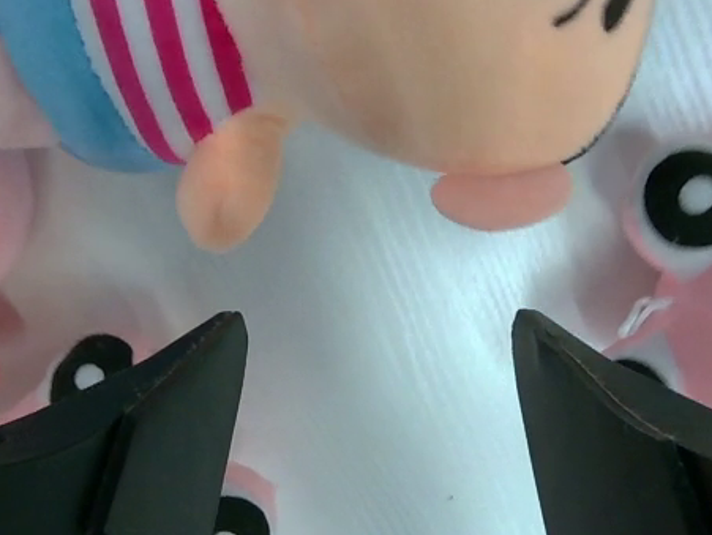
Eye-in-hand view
Q: What's the distance between point <149, 193> and point <33, 49> in centimetres? Reply in plain English.
A: I get 9.0cm.
Q: Using depth, how far is point <554, 272> from point <303, 420> in centimetres? Reply in plain English.
A: About 11.2cm apart.
Q: Checking: how far is point <499, 2> from point <430, 493> in centimetres? Reply in plain English.
A: I'd say 20.5cm.
Q: Seen from the camera, which is farther off, point <554, 272> or point <33, 49>? Reply in plain English.
A: Point <554, 272> lies farther out.
Q: Give me the depth of point <480, 423>. Give it in centimetres. Reply in plain English.
A: It's roughly 24.2cm from the lens.
Q: I'm trying to figure out how much farther back point <149, 193> is than point <499, 2>. Any idea in centimetres? Reply in plain English.
A: 11.4cm behind.
Q: Compute the depth of point <303, 420> in camera coordinates. Give it in centimetres. Reply in plain English.
A: 24.6cm, roughly.
